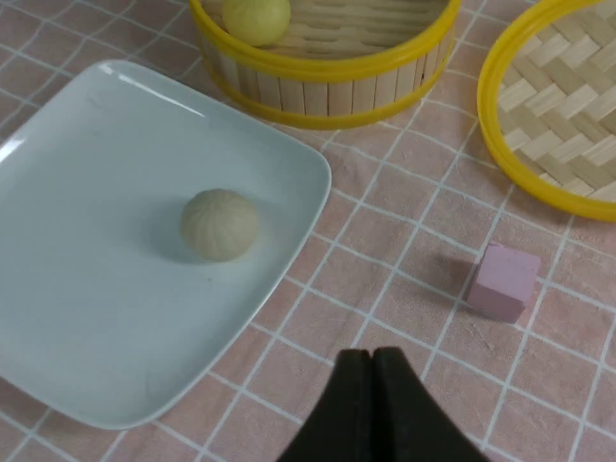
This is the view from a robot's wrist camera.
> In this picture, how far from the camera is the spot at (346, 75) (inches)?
17 inches
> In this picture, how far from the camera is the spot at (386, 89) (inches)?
18 inches
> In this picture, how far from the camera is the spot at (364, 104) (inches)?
18 inches
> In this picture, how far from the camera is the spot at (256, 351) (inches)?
15 inches
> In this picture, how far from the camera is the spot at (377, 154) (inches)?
18 inches
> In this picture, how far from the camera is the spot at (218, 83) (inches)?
20 inches
